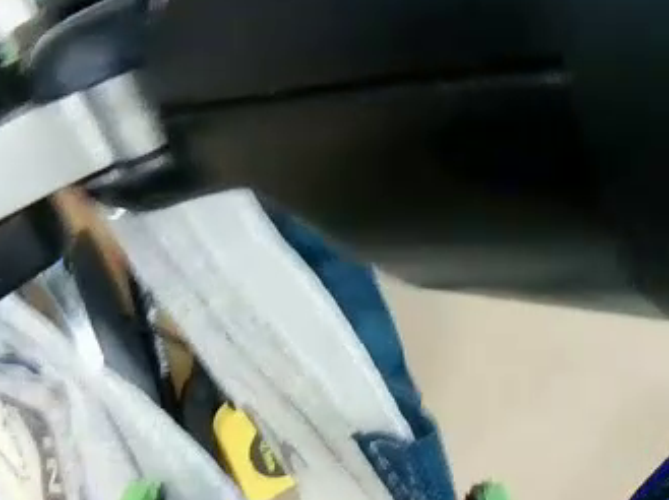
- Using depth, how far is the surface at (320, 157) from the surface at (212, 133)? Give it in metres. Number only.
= 0.012
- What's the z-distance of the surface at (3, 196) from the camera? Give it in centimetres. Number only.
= 7.8
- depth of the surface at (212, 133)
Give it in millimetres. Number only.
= 67
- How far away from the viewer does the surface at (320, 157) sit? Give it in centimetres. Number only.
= 6.1
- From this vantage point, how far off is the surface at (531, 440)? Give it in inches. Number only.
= 17.9
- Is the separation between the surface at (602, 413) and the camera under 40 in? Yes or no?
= yes
